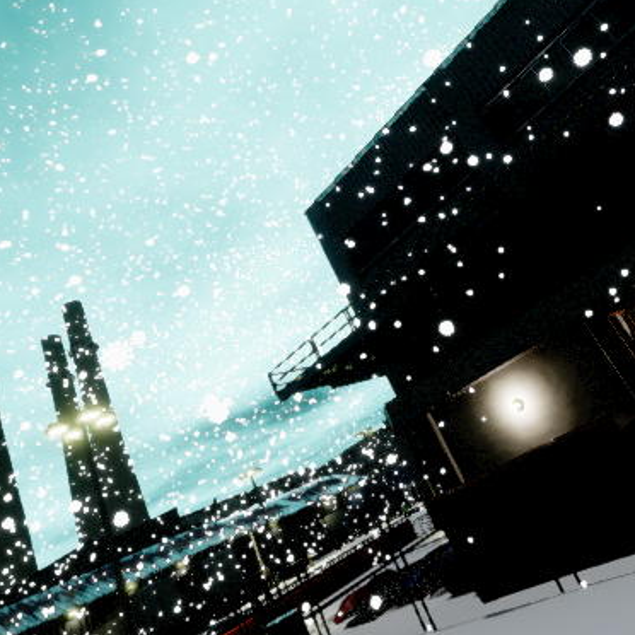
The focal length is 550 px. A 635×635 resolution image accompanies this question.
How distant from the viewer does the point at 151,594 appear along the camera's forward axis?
38748 millimetres

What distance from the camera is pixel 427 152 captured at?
66.6 ft

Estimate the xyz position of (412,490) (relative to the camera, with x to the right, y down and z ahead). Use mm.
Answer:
(12279, 21188, 71472)

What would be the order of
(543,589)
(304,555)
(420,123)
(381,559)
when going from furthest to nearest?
(304,555) > (381,559) > (420,123) > (543,589)

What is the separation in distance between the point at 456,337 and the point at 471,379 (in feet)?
7.38

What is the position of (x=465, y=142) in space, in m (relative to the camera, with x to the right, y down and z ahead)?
(5.40, -6.44, 18.89)

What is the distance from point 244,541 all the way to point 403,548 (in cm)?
4385

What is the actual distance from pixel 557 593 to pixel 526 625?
5.38ft

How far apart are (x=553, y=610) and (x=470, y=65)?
16.9 m

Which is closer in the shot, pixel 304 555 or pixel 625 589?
pixel 625 589

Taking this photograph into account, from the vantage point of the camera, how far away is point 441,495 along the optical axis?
11.1m

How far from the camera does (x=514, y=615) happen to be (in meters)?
9.70

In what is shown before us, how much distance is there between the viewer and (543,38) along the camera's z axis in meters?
16.7

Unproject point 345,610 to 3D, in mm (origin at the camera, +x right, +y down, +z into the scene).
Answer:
(1013, 9268, 18941)

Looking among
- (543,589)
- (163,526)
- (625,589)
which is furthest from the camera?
(163,526)

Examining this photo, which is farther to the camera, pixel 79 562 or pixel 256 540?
pixel 256 540

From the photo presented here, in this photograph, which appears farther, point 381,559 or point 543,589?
point 381,559

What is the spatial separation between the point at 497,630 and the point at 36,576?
50280 millimetres

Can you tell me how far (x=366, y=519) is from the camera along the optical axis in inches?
3085

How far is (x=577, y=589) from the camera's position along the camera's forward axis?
30.3ft

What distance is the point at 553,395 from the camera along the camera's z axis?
17.8m

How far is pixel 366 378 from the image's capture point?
85.6ft

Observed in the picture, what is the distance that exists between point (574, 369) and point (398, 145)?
35.0 feet
